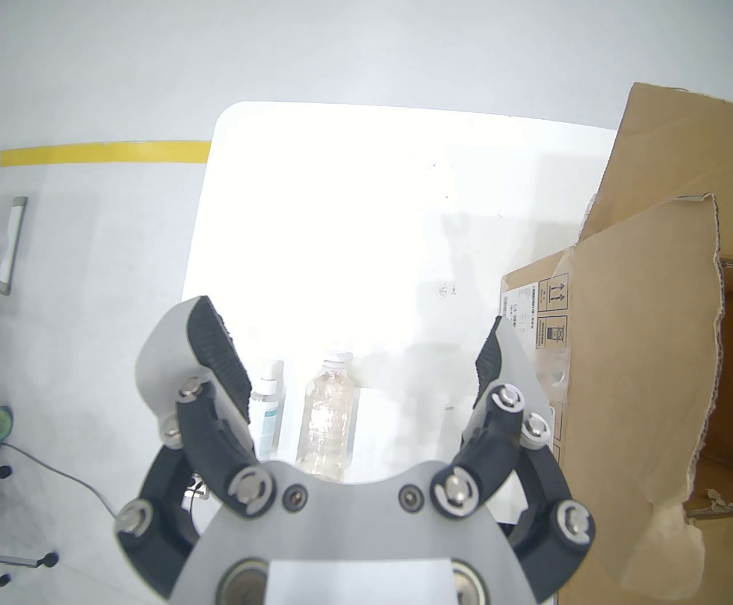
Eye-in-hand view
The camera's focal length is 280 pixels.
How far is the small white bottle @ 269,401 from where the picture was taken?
About 38.3 cm from the camera.
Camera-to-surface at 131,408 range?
Looks like 107.4 cm.
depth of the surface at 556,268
I'd estimate 25.5 cm.
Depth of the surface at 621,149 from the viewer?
Estimated at 19.2 cm.
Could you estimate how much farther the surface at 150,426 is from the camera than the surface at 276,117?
About 61.5 cm.
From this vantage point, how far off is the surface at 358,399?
The surface at 358,399 sits about 39.7 cm away.
